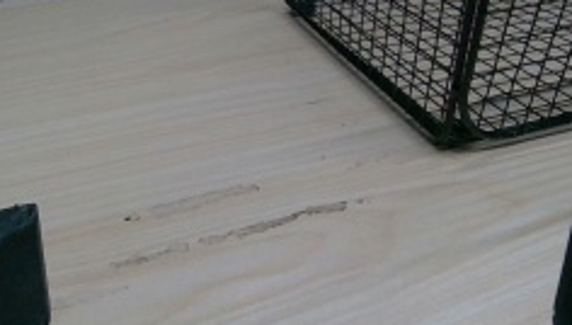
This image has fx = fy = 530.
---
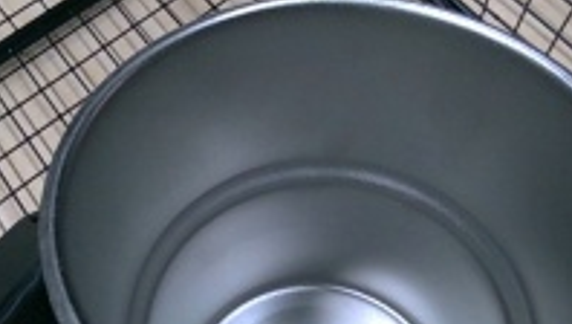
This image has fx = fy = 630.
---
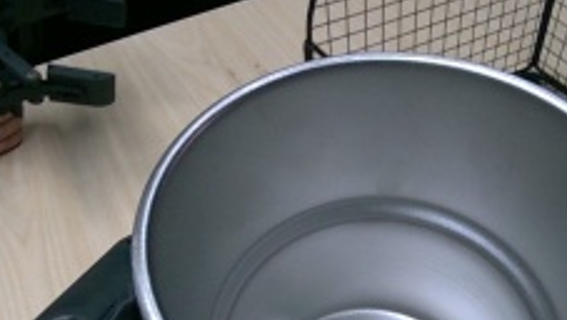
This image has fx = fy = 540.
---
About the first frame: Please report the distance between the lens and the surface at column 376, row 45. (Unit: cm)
About 31.8 centimeters.

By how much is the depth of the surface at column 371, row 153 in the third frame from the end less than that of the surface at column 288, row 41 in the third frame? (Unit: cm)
28.2 centimeters.

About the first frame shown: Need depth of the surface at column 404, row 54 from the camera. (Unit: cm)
About 33.3 centimeters.

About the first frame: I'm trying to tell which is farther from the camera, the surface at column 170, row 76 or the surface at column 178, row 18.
The surface at column 178, row 18.

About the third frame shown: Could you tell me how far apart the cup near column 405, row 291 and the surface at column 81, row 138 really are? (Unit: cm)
About 38.4 centimeters.

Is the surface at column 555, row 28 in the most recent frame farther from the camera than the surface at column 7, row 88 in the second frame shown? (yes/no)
Yes.

